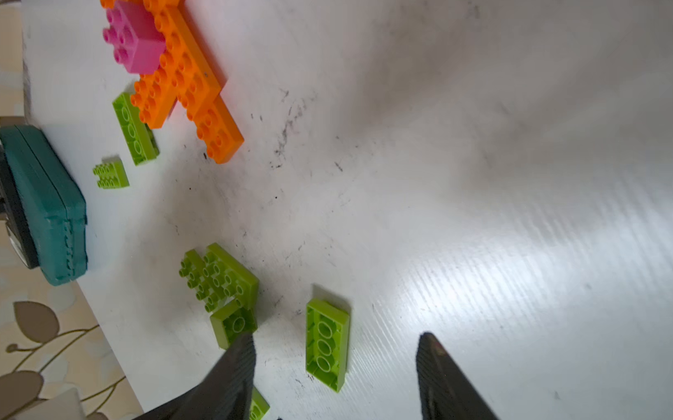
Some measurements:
Along the camera's viewing axis, the pink brick located at (135,34) is 18 cm out.
The camera is separated from the upside-down green brick located at (326,344) by 21 cm.
Comparing the spot at pixel (438,347) and the spot at pixel (291,275), the smaller distance from the camera belongs to the spot at pixel (438,347).
Comparing how far the spot at pixel (493,282) and the spot at pixel (35,204) are from the camera, the nearer is the spot at pixel (493,282).
In this image, the depth of the spot at pixel (432,339) is roughly 9 cm.
